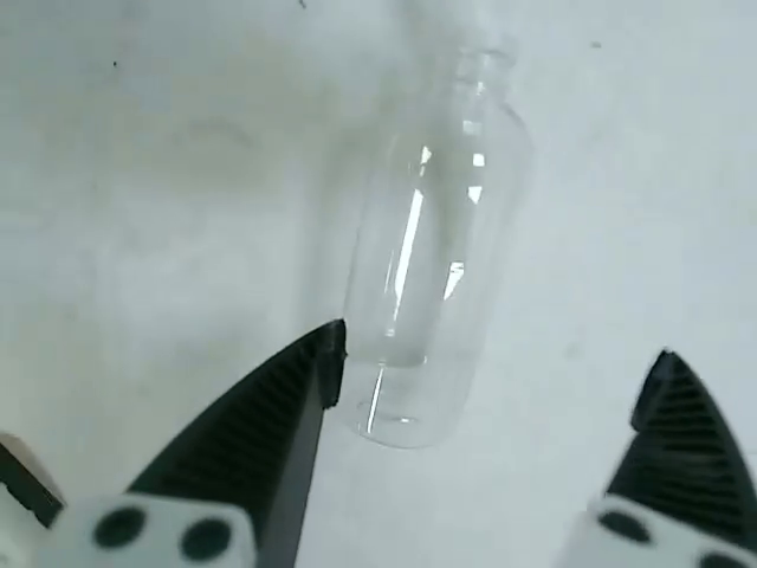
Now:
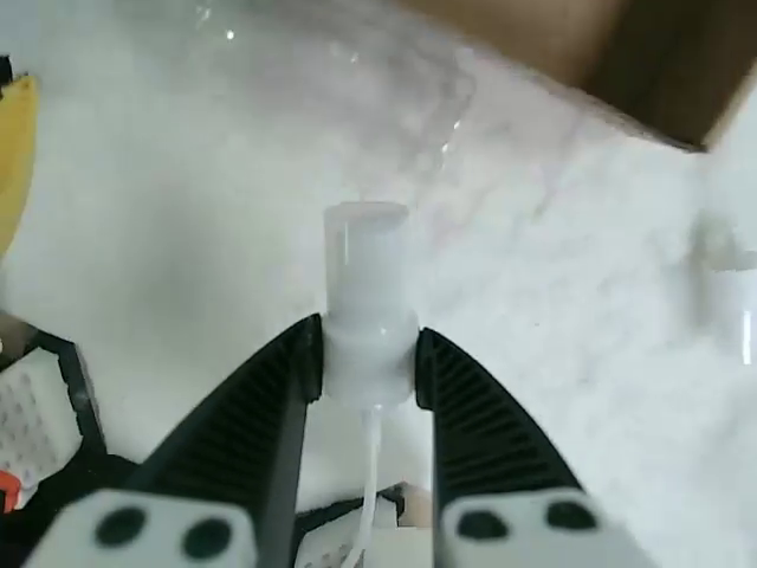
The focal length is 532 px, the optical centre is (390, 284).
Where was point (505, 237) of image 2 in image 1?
out of view
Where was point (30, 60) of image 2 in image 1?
out of view
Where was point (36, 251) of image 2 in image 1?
out of view
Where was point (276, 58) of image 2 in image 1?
out of view
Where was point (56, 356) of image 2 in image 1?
out of view
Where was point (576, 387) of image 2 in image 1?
out of view
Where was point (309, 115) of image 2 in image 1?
out of view
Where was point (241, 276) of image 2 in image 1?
out of view
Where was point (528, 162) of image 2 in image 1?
out of view
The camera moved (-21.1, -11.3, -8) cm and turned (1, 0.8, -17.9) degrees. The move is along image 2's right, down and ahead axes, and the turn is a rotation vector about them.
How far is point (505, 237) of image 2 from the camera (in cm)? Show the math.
In image 1: out of view, so can't triangulate
Depth ≈ 22.5 cm
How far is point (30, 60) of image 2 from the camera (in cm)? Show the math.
In image 1: out of view, so can't triangulate
Depth ≈ 21.5 cm
